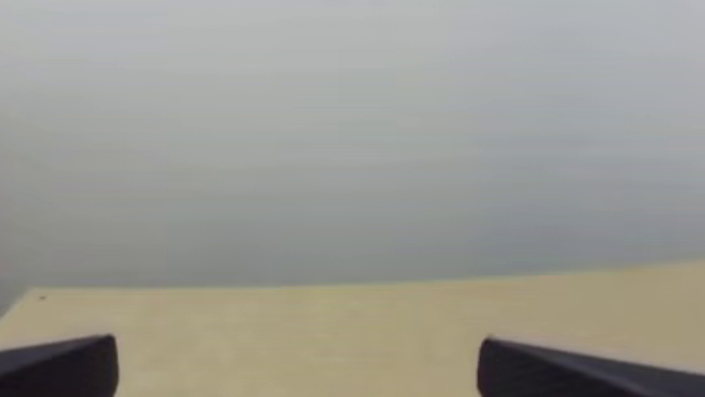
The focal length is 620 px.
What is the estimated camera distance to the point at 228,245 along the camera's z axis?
684mm

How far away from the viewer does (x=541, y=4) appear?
0.649 meters

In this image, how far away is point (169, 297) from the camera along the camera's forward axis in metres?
0.442

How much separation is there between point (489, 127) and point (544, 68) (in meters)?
0.095

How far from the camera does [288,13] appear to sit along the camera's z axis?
0.626m

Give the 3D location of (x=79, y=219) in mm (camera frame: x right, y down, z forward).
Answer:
(-312, 24, 660)

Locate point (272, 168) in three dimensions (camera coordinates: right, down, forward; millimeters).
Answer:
(-86, -32, 667)

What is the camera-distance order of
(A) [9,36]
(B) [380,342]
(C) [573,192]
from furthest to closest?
1. (C) [573,192]
2. (A) [9,36]
3. (B) [380,342]

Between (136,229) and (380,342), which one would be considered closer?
(380,342)

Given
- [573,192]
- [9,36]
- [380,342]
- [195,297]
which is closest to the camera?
[380,342]

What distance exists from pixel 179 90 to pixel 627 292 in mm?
482

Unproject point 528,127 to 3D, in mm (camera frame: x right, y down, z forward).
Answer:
(202, -80, 683)

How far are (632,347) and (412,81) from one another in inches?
15.12

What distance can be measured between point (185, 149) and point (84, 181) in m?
0.124

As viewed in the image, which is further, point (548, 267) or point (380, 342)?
point (548, 267)

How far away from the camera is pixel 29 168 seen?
64.0 cm

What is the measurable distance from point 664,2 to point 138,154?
0.648 m

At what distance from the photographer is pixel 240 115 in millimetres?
649

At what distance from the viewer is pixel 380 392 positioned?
12.91 inches

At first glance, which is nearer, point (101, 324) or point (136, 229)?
point (101, 324)

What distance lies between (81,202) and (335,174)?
292 mm

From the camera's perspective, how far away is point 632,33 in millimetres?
666

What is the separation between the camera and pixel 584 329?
15.62 inches
